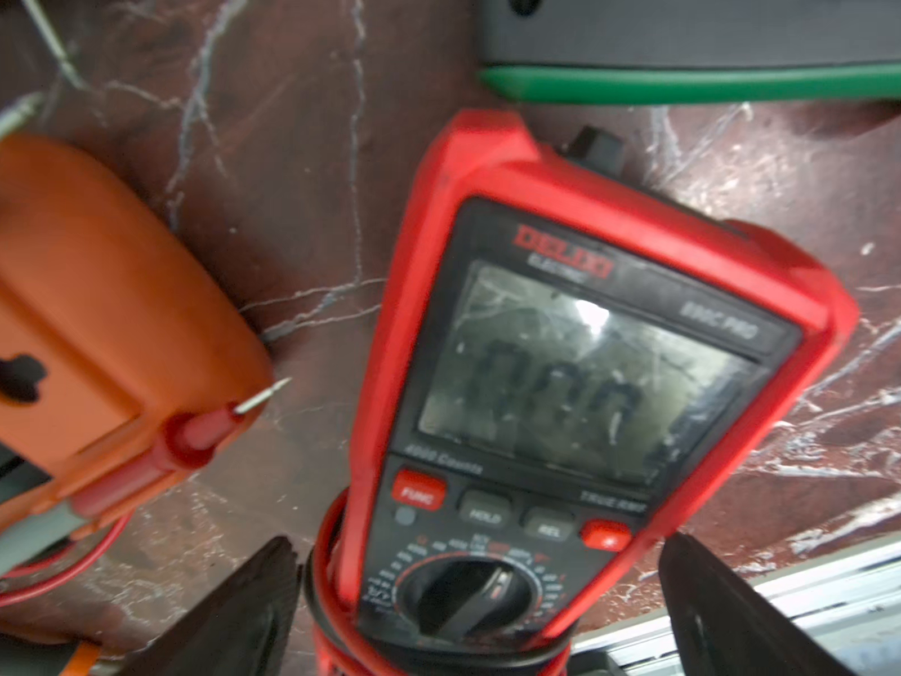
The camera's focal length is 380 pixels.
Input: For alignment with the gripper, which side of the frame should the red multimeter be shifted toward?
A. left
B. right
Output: A.
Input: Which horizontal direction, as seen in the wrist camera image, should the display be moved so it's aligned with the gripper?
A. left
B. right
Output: A.
